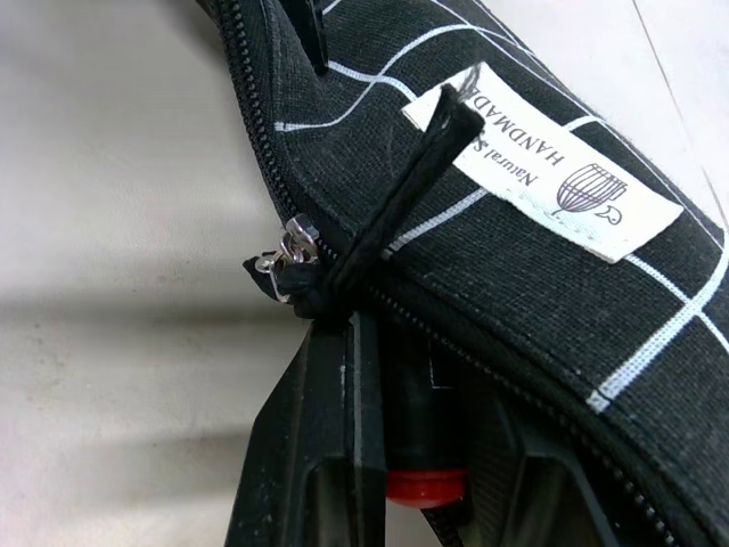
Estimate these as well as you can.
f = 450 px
So how far is the red marker at 420,450 from pixel 689,328? Reply in plain English. -> Close to 47 mm.
What's the camera depth reading for the zipper slider at 287,252? Reply in plain English. -> 84 mm, roughly.
Distance of the red marker at 420,450 from the lens? Reply in plain English. -> I'd say 72 mm.
